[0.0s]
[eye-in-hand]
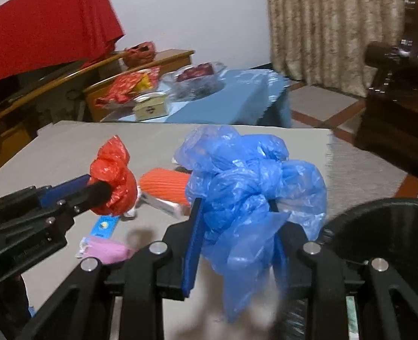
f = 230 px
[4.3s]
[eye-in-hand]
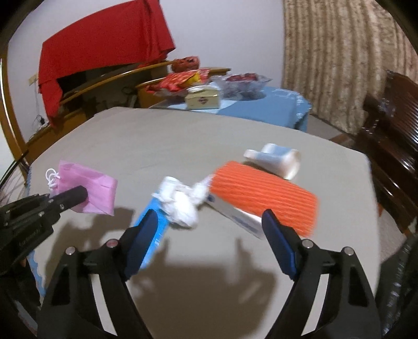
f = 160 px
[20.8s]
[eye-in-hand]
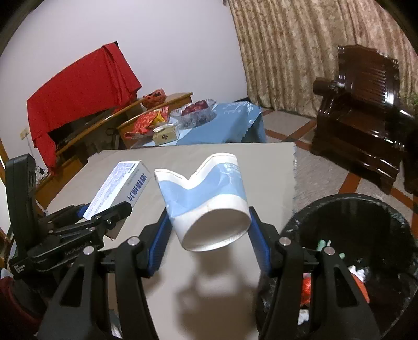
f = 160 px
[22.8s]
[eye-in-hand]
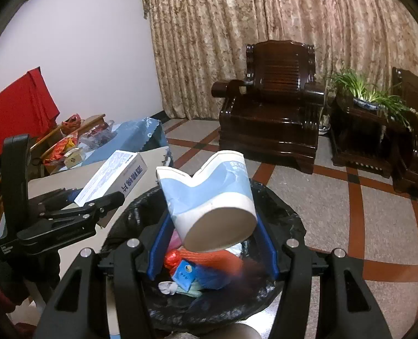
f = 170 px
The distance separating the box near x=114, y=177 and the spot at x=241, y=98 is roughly 52.6 in.
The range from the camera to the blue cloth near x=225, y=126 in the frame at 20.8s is 28.9 in.
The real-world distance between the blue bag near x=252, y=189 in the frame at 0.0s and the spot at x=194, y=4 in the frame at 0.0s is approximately 83.9 in.
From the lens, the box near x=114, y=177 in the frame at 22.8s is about 7.1 in away.
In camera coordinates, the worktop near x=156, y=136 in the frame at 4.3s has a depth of 16.0 in.
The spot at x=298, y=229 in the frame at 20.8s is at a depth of 9.1 in.
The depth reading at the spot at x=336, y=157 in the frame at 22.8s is 41.4 in.
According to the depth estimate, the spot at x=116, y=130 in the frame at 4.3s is 19.5 in from the camera.
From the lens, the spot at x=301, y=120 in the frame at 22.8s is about 39.7 in away.
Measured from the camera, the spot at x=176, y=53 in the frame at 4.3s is 49.4 in away.
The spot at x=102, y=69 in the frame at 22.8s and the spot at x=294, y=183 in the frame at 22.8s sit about 94.7 in from each other.
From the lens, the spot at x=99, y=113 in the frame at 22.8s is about 67.1 in away.
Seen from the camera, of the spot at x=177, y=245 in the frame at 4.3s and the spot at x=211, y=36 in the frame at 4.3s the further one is the spot at x=211, y=36 in the frame at 4.3s.
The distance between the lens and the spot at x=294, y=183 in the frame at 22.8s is 40.0 in.
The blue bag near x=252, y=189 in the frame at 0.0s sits 4.5 in from the camera.
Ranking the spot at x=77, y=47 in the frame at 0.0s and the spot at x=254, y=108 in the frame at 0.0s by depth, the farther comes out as the spot at x=77, y=47 in the frame at 0.0s.
